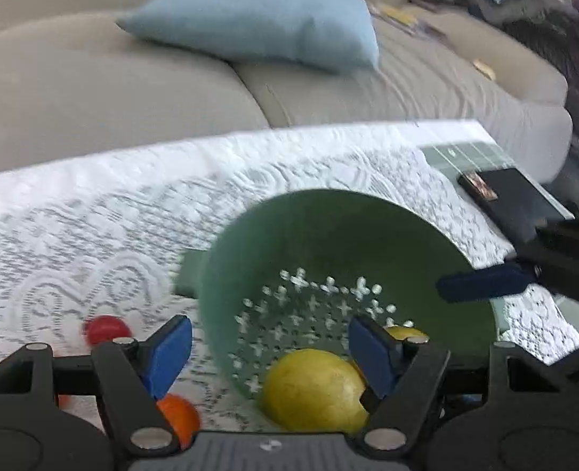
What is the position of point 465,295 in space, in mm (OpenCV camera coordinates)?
(95, 32, 197)

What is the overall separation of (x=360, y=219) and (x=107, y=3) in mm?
956

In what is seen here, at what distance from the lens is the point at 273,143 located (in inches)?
19.11

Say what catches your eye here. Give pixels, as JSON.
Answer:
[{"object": "lace-covered desk", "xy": [1, 256]}]

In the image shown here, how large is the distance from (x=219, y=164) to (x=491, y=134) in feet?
2.166

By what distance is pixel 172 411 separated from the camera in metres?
0.211

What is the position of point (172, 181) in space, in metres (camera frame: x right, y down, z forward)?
(-0.123, -0.057, 0.405)

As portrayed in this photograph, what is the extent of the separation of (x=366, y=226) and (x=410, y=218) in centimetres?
3.7

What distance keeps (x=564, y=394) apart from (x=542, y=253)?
123mm

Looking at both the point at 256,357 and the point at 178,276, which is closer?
the point at 178,276

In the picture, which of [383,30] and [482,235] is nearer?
[482,235]

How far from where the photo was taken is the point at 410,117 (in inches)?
25.91

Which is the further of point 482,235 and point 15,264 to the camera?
point 482,235

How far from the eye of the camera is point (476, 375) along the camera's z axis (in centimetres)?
8.8

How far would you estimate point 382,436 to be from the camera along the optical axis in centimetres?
6.2

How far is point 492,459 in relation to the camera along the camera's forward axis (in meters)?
0.051

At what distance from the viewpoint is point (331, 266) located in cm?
33.8

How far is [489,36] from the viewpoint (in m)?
1.027
